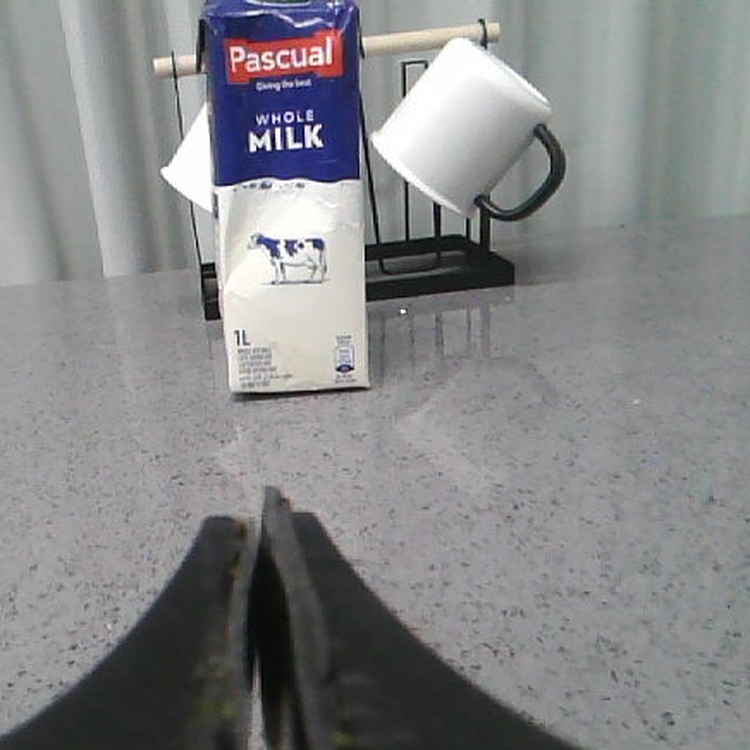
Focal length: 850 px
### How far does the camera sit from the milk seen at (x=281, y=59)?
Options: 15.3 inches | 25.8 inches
15.3 inches

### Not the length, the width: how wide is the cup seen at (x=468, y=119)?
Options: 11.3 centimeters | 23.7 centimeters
11.3 centimeters

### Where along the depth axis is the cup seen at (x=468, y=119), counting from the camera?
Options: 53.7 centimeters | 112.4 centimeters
53.7 centimeters

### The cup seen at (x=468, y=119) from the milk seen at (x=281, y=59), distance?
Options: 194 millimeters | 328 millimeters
194 millimeters

